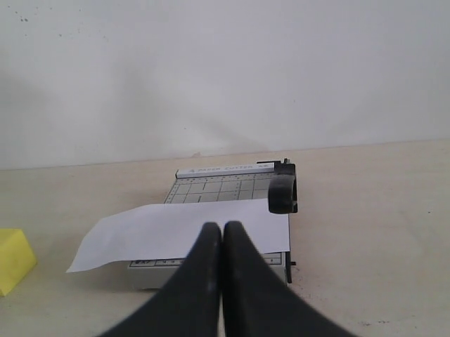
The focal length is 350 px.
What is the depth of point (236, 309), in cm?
7.1
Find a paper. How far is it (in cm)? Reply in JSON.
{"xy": [162, 231], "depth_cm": 43.9}
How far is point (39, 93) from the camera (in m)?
0.735
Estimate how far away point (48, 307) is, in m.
0.412
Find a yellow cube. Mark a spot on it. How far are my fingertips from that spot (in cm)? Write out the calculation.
Where the fingertips would meet: pixel (222, 246), depth ≈ 12.0 cm
Yellow cube: pixel (17, 259), depth ≈ 45.8 cm
Ahead = object depth - fingertip depth = 45.8 - 12.0 = 33.8 cm
Right of the fingertips ≈ -26.9 cm
Down from the fingertips ≈ 10.6 cm
Distance = √(ahead² + right² + down²) = √(33.8² + (-26.9)² + 10.6²) = 44.5 cm
